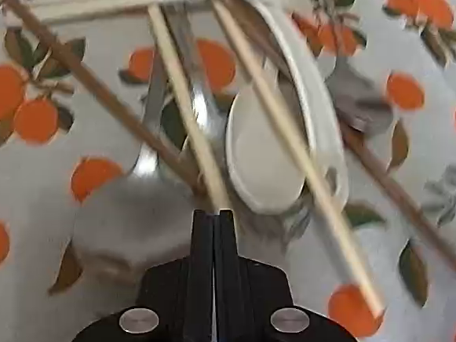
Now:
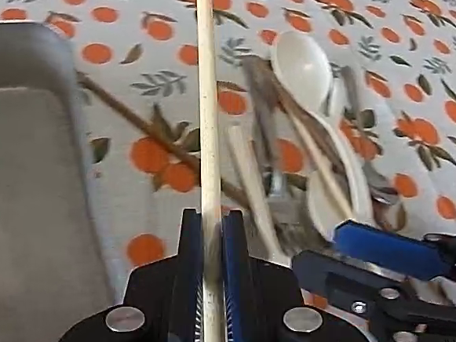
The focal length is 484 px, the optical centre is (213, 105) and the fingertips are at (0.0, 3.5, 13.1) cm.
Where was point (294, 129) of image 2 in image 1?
[218, 20]
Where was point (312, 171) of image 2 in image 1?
[245, 84]
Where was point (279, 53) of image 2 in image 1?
out of view
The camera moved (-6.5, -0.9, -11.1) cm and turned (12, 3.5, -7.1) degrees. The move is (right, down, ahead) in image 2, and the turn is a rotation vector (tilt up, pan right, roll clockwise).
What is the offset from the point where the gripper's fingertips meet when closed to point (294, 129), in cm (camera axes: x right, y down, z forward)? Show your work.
Match in image 1: (218, 20)
Lens distortion: small
Corrected for the turn = (218, 20) rotated by (-12, -3.5, 7.1) degrees = (193, 121)
Disparity in x = 193 - 294 = -101 px
Pixels from centre = 193 - 213 = -20 px
Depth = (focal length * move right - pixels from centre * move ahead) / disparity = (484 * (-6.5) - (-20) * (-11.1)) / (-101) = (-3146 - 222) / (-101) = -3368 / (-101) = 33.3 cm
Right of the camera = (x - centre x) * depth / focal length = (294 - 213) * 33.3 / 484 = 5.6 cm
Down from the camera = (y - centre y) * depth / focal length = (129 - 105) * 33.3 / 484 = 1.7 cm
From the fingertips = (right, down, depth) - fingertips = (5.6, 1.7, 33.3) - (0.0, 3.5, 13.1) = (5.6, -1.8, 20.2) cm
Between the fingers? no
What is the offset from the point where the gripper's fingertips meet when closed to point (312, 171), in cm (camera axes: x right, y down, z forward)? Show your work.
Match in image 1: (245, 84)
Lens distortion: small
Corrected for the turn = (245, 84) rotated by (-12, -3.5, 7.1) degrees = (212, 188)
Disparity in x = 212 - 312 = -100 px
Pixels from centre = 212 - 213 = -1 px
Depth = (focal length * move right - pixels from centre * move ahead) / disparity = (484 * (-6.5) - (-1) * (-11.1)) / (-100) = (-3146 - 11.1) / (-100) = -3157.1 / (-100) = 31.6 cm
Right of the camera ≈ 6.6 cm
Down from the camera ≈ 4.4 cm
From the fingertips = (right, down, depth) - fingertips = (6.6, 4.4, 31.6) - (0.0, 3.5, 13.1) = (6.6, 0.9, 18.5) cm
Between the fingers? no
